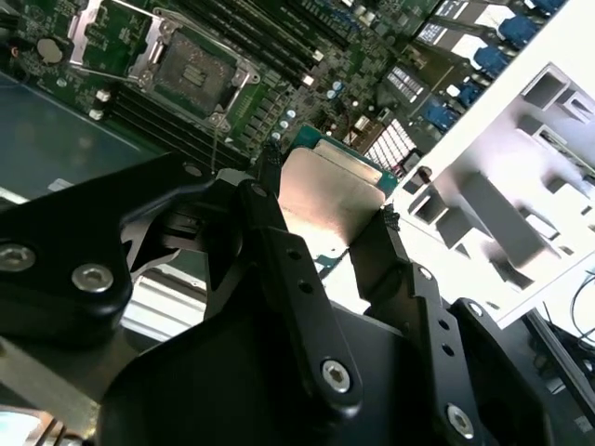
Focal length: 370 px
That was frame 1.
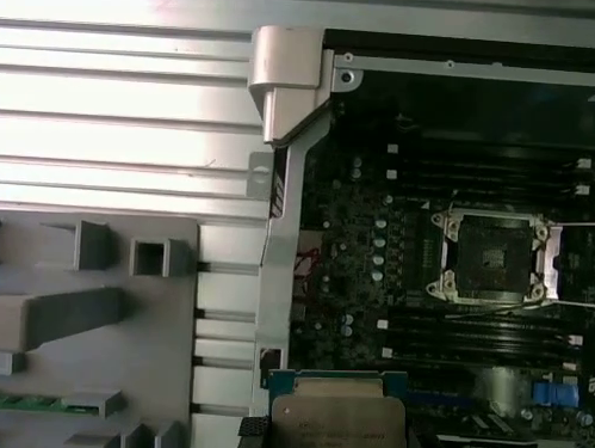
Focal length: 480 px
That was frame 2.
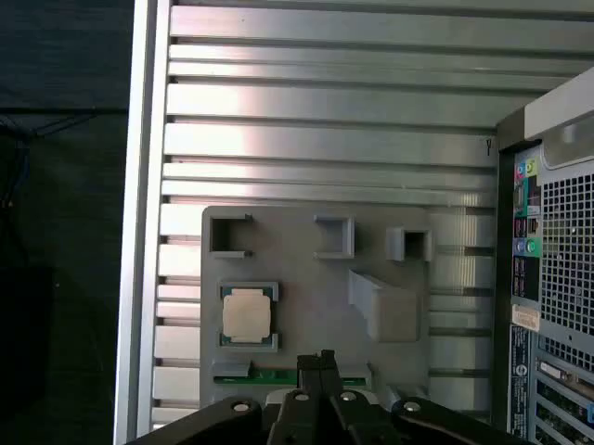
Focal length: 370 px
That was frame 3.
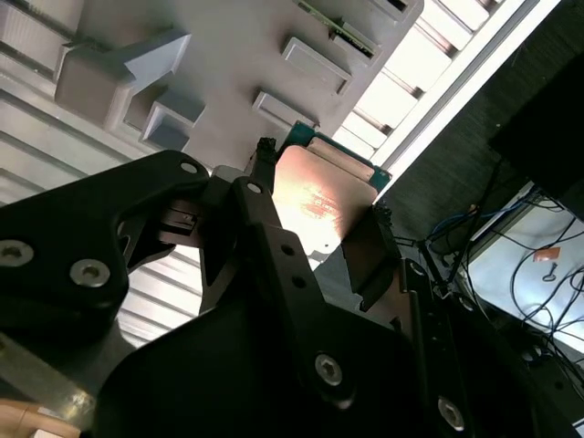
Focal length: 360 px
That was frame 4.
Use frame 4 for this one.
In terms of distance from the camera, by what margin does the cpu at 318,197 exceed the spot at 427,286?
By about 38 millimeters.
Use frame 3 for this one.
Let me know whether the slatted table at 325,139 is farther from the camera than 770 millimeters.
no
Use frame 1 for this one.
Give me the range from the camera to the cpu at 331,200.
Its depth is about 144 millimeters.
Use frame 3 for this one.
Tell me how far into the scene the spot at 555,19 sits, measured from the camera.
It's about 366 millimeters away.
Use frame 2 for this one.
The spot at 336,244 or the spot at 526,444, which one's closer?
The nearer one is the spot at 526,444.
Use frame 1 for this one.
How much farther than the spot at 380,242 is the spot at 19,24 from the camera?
Something like 175 millimeters.
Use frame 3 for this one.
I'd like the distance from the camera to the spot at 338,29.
I'd say 367 millimeters.
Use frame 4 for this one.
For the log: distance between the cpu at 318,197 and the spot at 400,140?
Close to 215 millimeters.
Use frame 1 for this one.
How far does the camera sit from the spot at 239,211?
It's about 103 millimeters away.
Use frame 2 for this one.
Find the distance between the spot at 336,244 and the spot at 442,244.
Approximately 84 millimeters.
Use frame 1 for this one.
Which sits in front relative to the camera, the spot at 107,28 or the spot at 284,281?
I'd say the spot at 284,281.
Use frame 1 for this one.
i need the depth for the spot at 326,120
Roughly 348 millimeters.
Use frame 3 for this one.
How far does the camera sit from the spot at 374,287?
Roughly 223 millimeters.
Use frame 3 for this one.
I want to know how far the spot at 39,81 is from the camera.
Maybe 1251 millimeters.
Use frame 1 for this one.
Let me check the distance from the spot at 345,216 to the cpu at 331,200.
I'd say 9 millimeters.
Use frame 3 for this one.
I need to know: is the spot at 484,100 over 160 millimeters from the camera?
yes
